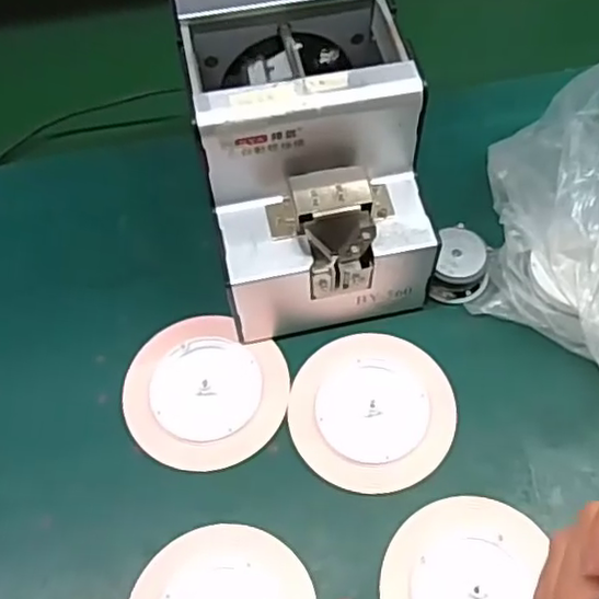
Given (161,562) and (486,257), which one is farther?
(486,257)

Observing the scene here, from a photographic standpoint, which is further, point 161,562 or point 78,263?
point 78,263

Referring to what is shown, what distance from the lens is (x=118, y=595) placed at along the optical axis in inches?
15.40

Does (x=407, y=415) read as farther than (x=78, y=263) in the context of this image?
No

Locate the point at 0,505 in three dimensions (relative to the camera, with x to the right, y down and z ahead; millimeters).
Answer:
(-174, 121, 417)

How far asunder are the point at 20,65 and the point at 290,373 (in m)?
0.473

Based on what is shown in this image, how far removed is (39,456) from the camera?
42.9 cm

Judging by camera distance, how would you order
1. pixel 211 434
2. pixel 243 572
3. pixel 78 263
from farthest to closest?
pixel 78 263, pixel 211 434, pixel 243 572

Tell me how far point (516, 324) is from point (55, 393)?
0.989 ft

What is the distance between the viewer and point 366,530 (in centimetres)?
40.0

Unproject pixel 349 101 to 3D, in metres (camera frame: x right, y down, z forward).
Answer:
(0.028, -0.105, 0.373)

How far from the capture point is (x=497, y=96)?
54.3 centimetres

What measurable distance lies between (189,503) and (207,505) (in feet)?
0.034

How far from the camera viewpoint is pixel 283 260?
1.313 ft

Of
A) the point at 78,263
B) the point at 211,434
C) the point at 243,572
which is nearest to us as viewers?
the point at 243,572

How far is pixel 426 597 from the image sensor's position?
1.237ft

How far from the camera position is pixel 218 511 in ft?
1.355

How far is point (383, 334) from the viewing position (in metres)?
0.454

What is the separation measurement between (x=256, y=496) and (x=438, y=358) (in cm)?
14.3

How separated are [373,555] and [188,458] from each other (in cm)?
12.4

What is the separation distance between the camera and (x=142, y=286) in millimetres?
487

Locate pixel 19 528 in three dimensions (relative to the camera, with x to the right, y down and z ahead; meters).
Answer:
(-0.161, 0.132, 0.411)

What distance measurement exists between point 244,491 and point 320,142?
208 millimetres
